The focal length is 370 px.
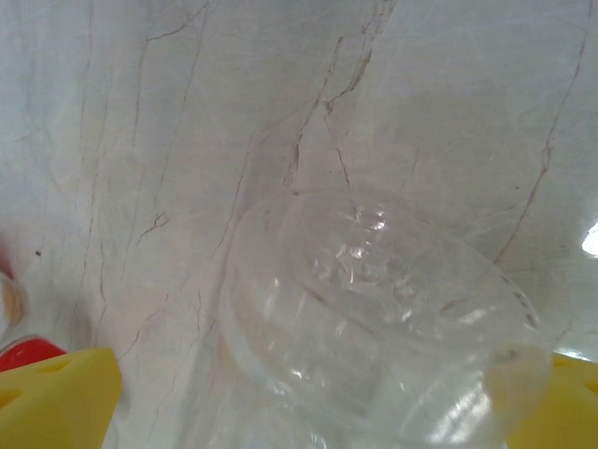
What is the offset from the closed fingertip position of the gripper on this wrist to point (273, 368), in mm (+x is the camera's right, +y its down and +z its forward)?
(-10, 19, 46)

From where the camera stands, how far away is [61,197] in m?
0.161

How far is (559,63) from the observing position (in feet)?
0.290

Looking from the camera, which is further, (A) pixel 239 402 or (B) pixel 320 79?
(A) pixel 239 402

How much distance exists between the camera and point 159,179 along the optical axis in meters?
0.139

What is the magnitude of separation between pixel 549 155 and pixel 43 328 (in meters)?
0.229

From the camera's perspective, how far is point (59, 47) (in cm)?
14.1

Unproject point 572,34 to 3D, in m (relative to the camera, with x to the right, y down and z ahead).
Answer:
(0.066, -0.045, 0.086)

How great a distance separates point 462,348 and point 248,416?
0.304ft

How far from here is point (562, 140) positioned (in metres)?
0.092

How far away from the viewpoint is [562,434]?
6.7 cm

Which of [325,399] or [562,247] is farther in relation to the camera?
[325,399]

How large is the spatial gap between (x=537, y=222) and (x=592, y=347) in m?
0.038

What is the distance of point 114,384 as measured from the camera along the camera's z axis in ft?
0.300

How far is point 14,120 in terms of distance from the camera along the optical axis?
6.26 inches

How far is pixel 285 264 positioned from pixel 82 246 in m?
0.098

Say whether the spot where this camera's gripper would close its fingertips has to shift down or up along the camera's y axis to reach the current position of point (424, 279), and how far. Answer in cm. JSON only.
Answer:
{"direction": "up", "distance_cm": 1.9}

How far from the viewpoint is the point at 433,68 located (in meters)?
0.098

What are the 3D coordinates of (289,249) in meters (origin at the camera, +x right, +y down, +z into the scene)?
(-0.002, 0.008, 0.126)

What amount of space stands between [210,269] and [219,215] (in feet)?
0.073

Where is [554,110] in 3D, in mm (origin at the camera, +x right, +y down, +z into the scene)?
(65, -29, 91)

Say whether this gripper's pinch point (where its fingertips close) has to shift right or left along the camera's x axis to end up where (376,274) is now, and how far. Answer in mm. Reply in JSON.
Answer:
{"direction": "right", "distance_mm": 24}

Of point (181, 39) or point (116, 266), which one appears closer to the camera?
point (181, 39)

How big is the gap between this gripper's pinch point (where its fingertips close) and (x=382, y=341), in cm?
3.7

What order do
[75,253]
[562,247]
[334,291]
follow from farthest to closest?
1. [75,253]
2. [334,291]
3. [562,247]

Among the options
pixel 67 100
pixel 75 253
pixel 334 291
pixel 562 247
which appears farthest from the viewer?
pixel 75 253
